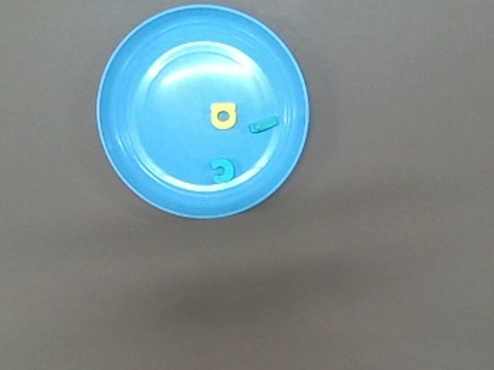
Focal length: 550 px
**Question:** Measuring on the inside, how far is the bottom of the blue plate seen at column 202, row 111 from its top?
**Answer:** 1.5cm

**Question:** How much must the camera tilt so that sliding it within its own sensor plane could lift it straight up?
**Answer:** 81°

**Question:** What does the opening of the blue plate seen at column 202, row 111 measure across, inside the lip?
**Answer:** 18.7cm

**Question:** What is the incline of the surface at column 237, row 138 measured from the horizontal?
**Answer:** 0°

